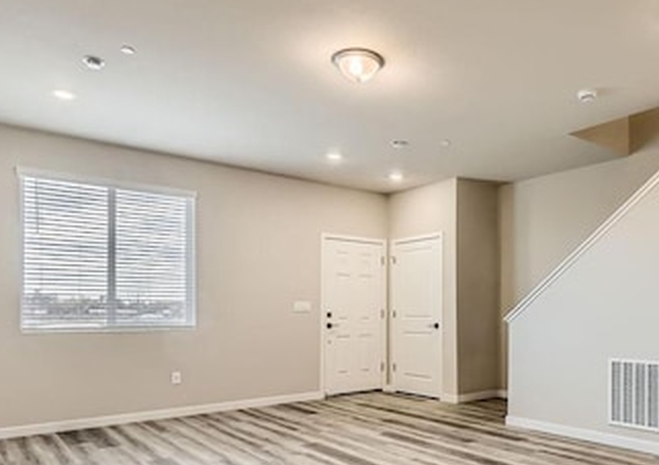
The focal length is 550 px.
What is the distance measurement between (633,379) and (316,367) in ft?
13.4

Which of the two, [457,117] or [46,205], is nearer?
[457,117]

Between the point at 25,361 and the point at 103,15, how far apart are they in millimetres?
3412

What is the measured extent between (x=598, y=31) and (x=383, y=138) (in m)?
2.46

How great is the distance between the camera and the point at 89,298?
5.87 meters

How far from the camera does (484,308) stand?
270 inches

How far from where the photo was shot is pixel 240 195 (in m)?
6.79

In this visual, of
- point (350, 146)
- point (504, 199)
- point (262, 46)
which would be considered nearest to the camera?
point (262, 46)

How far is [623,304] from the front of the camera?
4.05 meters

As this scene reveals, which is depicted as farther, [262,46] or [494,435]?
[494,435]

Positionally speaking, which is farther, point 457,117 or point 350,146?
point 350,146

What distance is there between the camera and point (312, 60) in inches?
155

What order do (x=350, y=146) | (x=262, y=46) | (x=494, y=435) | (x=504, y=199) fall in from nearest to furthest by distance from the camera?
(x=262, y=46) < (x=494, y=435) < (x=350, y=146) < (x=504, y=199)

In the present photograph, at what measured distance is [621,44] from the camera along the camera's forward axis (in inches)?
132

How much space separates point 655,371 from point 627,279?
0.77 m

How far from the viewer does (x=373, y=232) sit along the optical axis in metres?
7.77

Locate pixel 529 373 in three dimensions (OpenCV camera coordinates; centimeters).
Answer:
(191, 134, 482)

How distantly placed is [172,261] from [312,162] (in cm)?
185

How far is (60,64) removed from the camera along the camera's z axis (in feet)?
14.2

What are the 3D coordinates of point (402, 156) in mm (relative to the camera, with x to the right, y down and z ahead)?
(834, -787, 6066)

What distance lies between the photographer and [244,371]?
256 inches

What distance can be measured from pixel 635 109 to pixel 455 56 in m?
1.78

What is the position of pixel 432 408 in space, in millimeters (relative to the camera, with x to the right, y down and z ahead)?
(1212, 2052, 6029)
